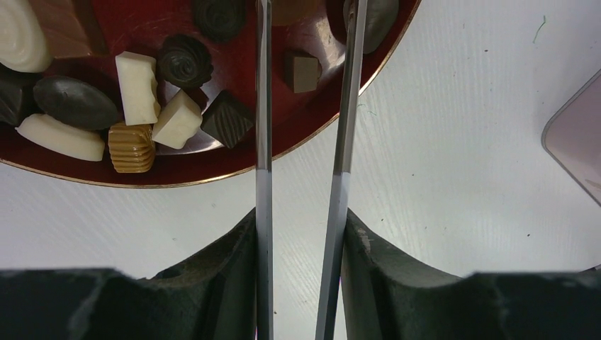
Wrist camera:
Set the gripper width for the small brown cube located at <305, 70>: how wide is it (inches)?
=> About 0.8 in across.
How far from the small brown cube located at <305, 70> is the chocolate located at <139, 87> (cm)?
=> The distance is about 8.7 cm.
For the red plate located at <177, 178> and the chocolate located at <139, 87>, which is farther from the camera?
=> The red plate sits farther back.
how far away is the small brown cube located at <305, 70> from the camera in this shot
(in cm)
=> It's about 16.7 cm away.
